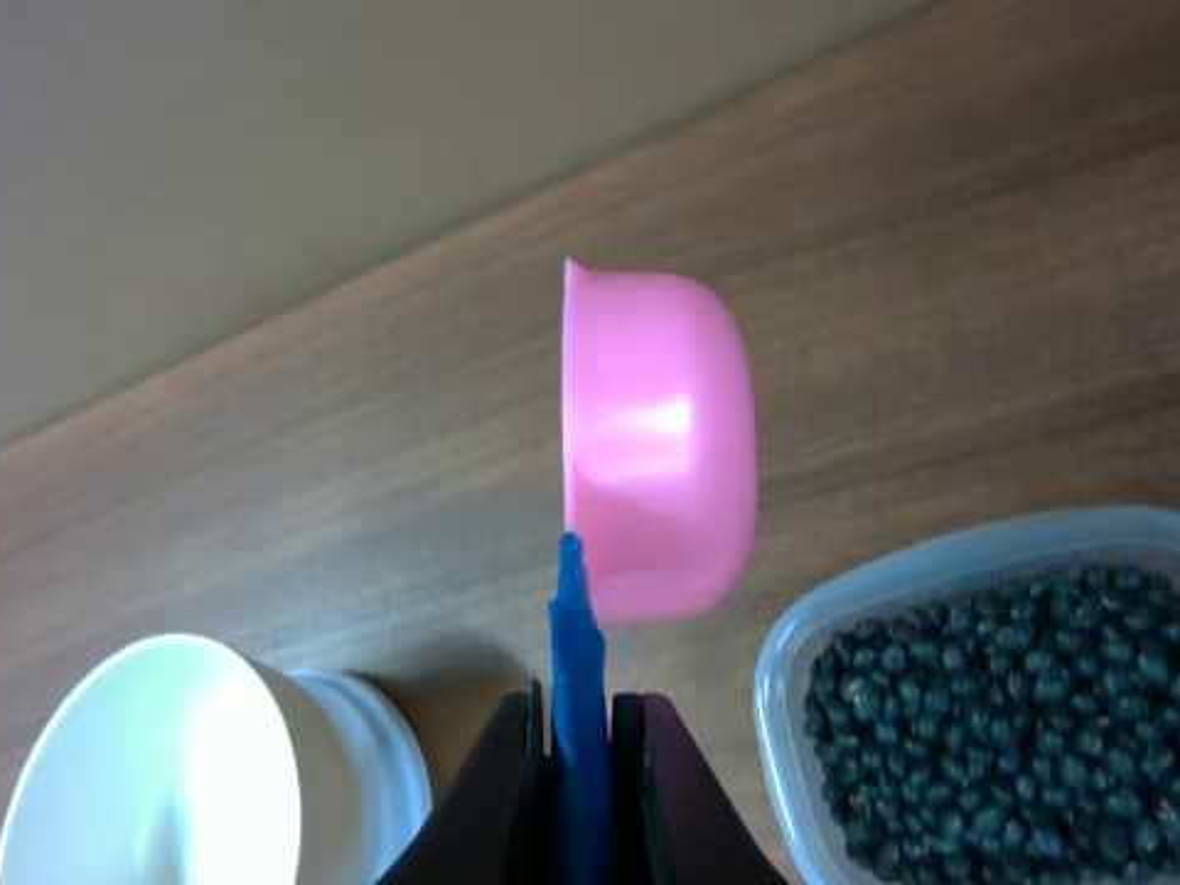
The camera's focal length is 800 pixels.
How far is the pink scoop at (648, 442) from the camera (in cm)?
13.5
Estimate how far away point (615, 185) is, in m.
0.47
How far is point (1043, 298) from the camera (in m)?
0.35
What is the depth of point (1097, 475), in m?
0.32
